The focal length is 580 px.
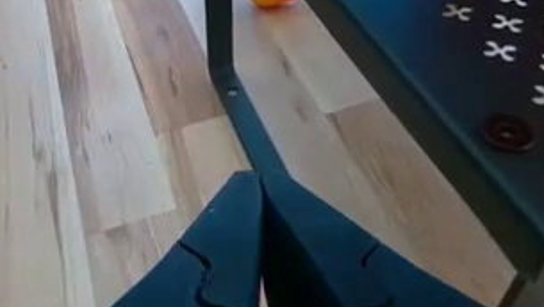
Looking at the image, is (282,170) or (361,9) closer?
(361,9)

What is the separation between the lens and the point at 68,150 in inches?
11.54

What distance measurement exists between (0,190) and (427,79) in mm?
226

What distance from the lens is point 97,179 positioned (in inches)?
11.09

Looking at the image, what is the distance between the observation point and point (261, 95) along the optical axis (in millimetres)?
319

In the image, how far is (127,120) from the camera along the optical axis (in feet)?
1.009

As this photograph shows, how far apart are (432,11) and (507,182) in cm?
5.2

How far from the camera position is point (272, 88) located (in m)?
0.323

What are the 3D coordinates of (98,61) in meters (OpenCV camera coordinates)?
(-0.106, -0.056, 0.341)

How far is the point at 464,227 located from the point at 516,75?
147 mm

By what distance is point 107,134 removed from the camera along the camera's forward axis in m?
0.301

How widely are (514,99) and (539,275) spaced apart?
0.116 feet

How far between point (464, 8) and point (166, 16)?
0.852 ft

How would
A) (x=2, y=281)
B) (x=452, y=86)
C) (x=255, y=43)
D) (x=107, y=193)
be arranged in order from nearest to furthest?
(x=452, y=86) < (x=2, y=281) < (x=107, y=193) < (x=255, y=43)

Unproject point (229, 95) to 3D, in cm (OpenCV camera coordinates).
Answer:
(-2.4, -3.2, 31.6)

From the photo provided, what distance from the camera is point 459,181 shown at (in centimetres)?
11.8

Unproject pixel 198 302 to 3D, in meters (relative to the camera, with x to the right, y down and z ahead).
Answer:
(-0.008, 0.015, 0.062)

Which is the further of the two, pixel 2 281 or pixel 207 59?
pixel 207 59

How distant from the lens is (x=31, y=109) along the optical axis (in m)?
0.313

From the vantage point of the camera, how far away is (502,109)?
0.120m

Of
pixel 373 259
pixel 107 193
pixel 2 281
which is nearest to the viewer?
pixel 373 259

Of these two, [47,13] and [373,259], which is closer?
[373,259]

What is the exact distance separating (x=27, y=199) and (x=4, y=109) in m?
0.070
